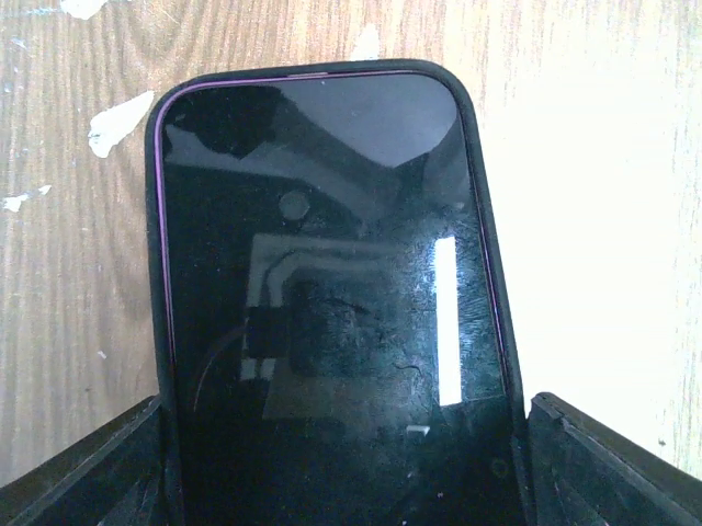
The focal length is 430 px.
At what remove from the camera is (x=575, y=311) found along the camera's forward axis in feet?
0.373

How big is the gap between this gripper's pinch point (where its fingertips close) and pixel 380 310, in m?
0.028

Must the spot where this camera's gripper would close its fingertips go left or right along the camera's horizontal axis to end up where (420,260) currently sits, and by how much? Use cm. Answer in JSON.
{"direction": "right", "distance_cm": 1.7}

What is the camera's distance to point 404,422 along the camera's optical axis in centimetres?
10.6

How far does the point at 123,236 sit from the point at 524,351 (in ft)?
0.375

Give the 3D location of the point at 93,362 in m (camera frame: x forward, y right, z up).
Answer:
(0.121, -0.072, -0.027)

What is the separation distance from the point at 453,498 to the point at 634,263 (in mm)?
77

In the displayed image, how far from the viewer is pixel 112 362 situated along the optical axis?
0.120 m

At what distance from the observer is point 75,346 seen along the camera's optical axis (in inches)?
4.76

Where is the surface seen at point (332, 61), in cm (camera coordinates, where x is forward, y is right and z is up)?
(11.4, -0.4, 5.5)

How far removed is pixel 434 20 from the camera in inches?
4.49

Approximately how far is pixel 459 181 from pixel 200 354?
79mm

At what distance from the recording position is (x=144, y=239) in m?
0.119

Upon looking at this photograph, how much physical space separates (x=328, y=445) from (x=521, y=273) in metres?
0.067

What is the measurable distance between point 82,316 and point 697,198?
0.170 metres

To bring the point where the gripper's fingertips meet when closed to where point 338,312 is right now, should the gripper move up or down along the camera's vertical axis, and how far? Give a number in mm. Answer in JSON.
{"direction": "up", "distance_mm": 23}

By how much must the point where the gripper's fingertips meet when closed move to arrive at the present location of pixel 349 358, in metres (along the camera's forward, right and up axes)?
(0.012, -0.001, 0.011)

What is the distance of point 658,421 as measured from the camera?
0.113 meters

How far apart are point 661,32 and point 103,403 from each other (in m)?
0.182

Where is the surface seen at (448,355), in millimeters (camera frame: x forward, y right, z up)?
(107, 25, -22)

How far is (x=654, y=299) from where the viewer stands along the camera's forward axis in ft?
0.370

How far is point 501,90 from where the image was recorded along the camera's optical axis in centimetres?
11.4
